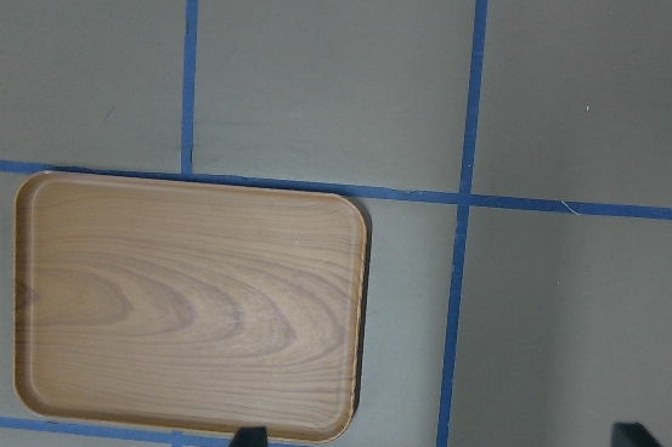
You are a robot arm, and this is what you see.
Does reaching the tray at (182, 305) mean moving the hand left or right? Left.
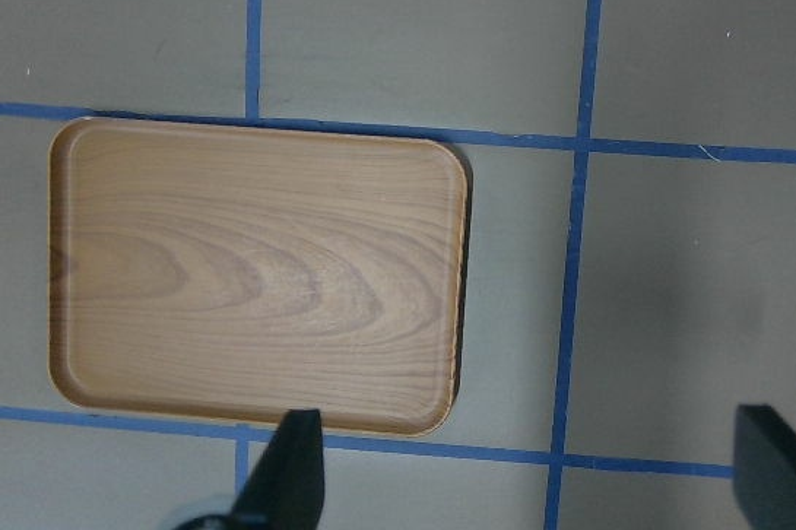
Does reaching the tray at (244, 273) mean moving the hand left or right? Left.
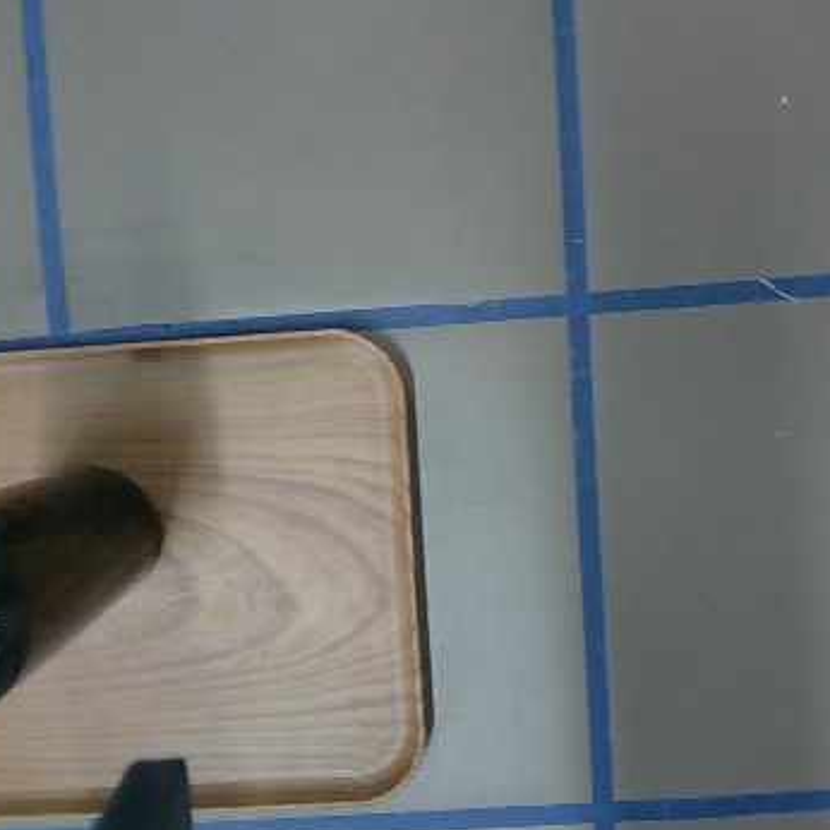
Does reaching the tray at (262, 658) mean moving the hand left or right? Left.
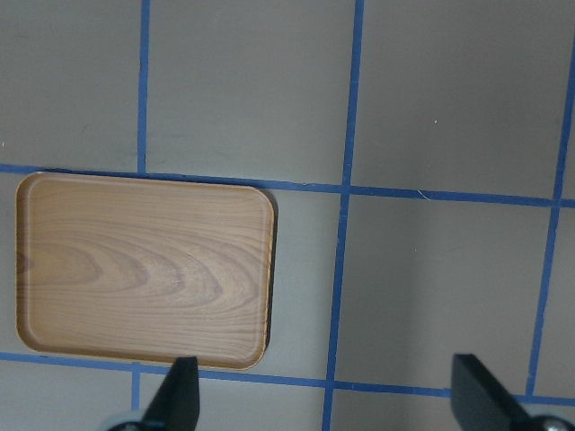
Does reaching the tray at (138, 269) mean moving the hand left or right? Left.
